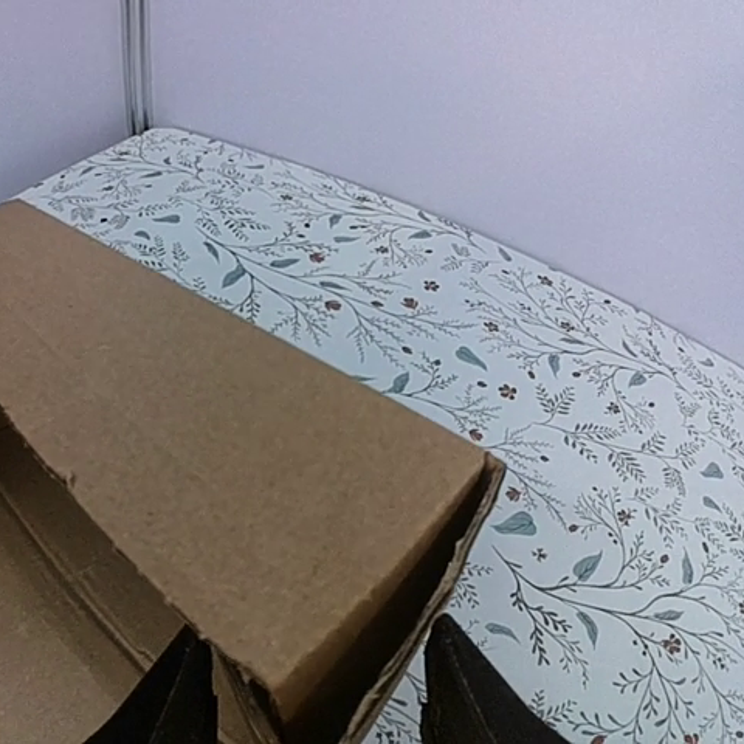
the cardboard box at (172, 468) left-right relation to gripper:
left
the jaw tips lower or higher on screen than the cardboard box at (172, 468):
lower
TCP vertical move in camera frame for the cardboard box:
up
